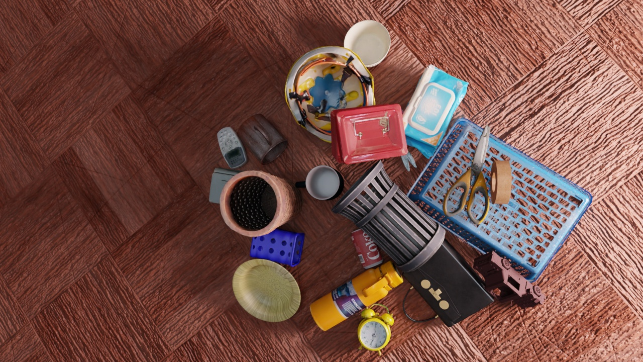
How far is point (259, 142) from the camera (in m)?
1.135
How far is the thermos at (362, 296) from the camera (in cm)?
112.4
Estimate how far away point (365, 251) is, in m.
1.120
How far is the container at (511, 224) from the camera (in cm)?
107.3
